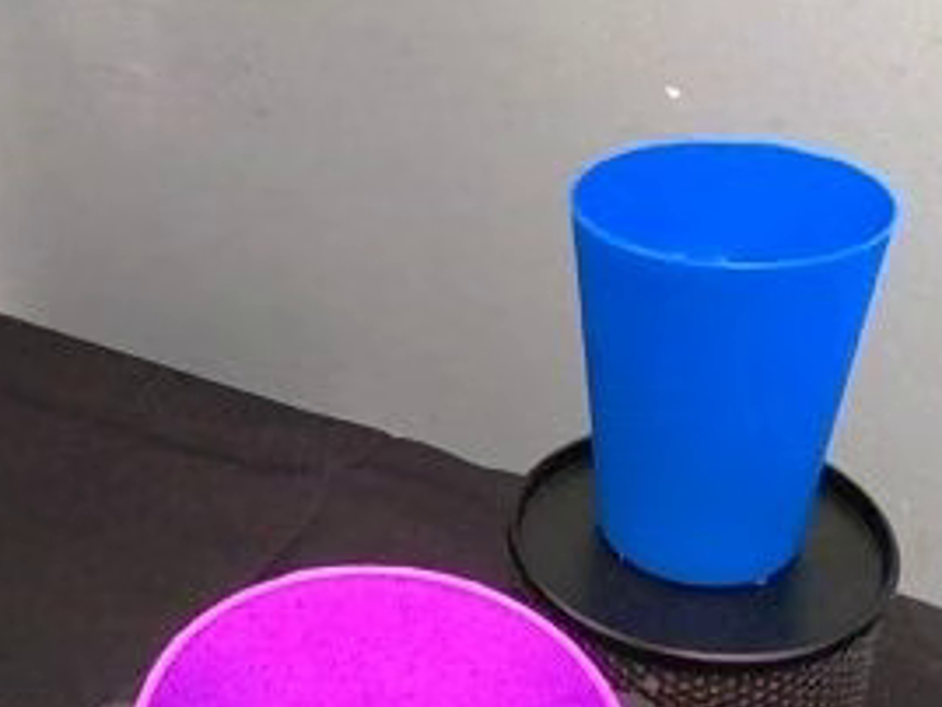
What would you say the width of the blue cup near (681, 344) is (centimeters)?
5.1 cm or so.
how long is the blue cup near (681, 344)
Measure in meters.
0.095 m, roughly.
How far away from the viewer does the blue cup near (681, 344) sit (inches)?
Around 10.3 in.
